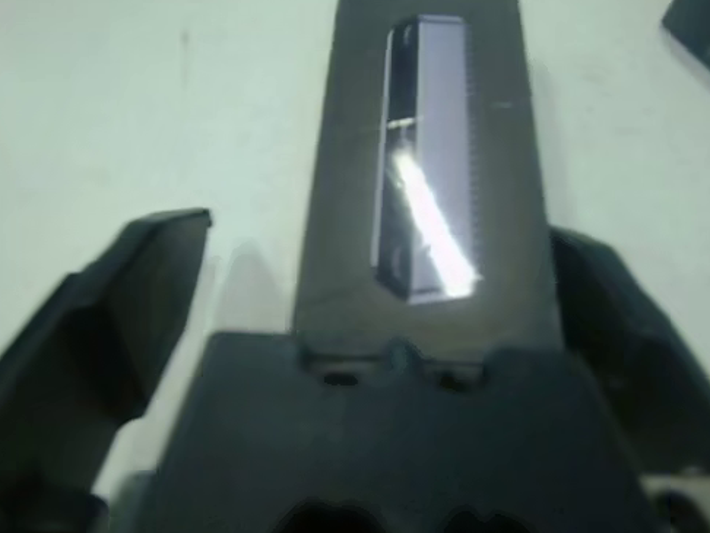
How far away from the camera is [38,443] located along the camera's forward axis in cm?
6.2

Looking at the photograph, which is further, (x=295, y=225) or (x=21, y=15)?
(x=21, y=15)

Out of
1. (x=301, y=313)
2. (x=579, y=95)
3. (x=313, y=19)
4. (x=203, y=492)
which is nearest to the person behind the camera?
(x=203, y=492)

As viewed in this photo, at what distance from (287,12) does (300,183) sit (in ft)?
0.271

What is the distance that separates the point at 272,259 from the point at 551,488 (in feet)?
0.323

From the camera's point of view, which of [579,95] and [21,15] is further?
[21,15]

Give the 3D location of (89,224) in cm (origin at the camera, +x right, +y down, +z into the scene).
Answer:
(-8.5, -1.4, 14.0)

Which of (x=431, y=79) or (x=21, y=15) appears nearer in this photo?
(x=431, y=79)

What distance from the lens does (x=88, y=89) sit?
0.544ft

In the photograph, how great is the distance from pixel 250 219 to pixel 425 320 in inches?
2.77

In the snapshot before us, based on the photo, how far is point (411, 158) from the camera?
10.5 centimetres

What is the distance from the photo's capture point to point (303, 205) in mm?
134

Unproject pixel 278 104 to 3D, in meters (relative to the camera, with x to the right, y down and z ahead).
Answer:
(-0.027, -0.057, 0.152)

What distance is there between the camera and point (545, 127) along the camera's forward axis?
0.444ft

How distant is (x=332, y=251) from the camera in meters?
0.098

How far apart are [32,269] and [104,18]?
116mm

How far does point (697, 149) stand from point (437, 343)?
10.8 centimetres

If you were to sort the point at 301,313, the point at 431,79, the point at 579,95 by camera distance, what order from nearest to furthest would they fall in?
the point at 301,313, the point at 431,79, the point at 579,95

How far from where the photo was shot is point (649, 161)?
0.415 feet

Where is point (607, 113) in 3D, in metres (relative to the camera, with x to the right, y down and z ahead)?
(0.080, -0.049, 0.135)

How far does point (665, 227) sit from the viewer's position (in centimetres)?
11.8

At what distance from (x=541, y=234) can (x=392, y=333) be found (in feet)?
0.130

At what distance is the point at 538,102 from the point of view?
140 mm
